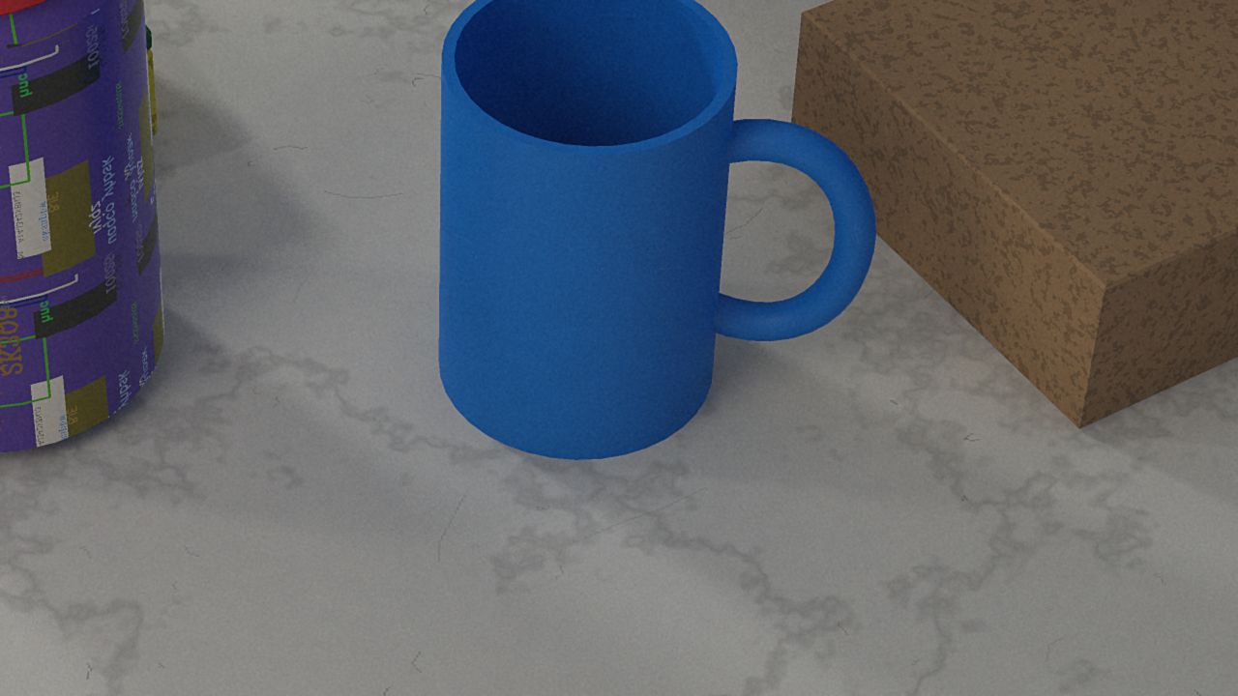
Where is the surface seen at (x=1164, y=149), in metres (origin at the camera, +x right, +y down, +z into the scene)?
(0.138, -0.050, 0.889)

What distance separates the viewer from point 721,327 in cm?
87.0

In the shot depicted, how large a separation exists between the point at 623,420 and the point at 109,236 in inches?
5.22

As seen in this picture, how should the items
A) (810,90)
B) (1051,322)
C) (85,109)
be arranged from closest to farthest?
(85,109) → (1051,322) → (810,90)

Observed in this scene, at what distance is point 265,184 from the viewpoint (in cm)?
93.9

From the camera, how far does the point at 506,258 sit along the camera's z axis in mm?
830

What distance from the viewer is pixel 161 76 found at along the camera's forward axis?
0.971 m

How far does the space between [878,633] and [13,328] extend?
215 mm

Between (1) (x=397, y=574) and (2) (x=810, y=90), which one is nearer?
(1) (x=397, y=574)

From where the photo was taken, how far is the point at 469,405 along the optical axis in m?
0.872

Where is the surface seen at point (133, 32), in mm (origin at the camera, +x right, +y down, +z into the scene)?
(-111, -72, 806)

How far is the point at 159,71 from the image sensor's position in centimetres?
97.2

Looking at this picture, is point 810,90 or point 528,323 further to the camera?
point 810,90

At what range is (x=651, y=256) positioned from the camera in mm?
828

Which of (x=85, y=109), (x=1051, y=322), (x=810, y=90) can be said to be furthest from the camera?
(x=810, y=90)

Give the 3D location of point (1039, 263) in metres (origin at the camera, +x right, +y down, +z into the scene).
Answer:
(0.104, -0.021, 0.871)

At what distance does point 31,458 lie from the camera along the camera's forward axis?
33.88 inches

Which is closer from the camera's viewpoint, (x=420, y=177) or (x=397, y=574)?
(x=397, y=574)

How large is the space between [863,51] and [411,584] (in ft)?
0.626

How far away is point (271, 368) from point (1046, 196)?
19.8 centimetres

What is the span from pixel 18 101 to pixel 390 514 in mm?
141

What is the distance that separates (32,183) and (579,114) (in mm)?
148

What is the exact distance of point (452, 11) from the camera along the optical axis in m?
0.998
